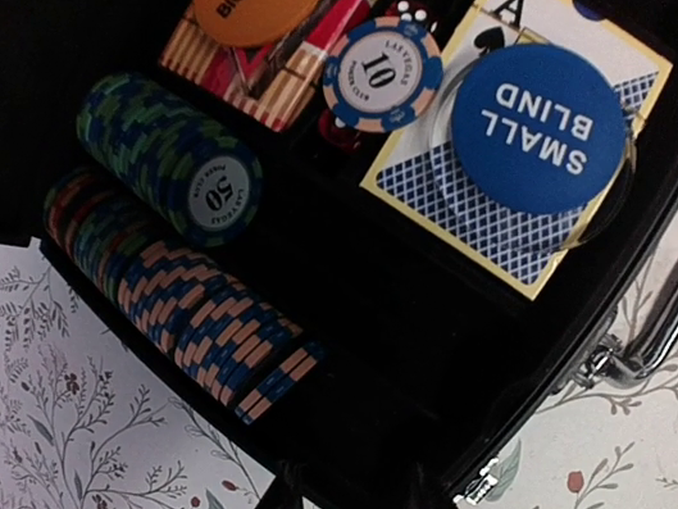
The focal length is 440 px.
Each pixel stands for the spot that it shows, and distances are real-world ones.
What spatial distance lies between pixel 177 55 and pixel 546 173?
13.7cm

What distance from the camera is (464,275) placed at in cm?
12.8

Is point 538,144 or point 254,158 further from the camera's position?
point 254,158

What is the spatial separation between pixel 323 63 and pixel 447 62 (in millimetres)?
41

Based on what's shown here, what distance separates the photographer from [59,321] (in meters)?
0.221

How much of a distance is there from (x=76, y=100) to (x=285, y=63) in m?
0.090

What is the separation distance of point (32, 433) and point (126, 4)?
0.957 ft

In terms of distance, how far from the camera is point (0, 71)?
130 millimetres

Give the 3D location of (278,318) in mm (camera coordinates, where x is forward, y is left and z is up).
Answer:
(145, 20, -22)

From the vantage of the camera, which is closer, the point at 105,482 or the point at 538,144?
the point at 538,144

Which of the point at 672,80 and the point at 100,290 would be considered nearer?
the point at 672,80

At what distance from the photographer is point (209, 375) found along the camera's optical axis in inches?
5.30

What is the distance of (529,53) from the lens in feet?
0.337

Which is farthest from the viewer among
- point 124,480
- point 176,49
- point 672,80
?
point 124,480

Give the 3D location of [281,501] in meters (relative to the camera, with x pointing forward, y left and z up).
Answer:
(0.078, 0.012, -0.050)

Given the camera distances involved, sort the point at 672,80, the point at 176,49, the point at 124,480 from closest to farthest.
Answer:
the point at 672,80 → the point at 176,49 → the point at 124,480

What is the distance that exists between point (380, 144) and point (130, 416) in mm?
192

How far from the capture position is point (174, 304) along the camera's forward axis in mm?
138

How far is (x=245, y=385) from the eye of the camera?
0.430 ft

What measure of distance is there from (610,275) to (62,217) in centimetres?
19.2

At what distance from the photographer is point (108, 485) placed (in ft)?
0.741

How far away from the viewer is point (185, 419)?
0.197 metres

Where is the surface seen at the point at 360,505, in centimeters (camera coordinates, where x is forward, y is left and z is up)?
(14.1, -0.7, -9.1)
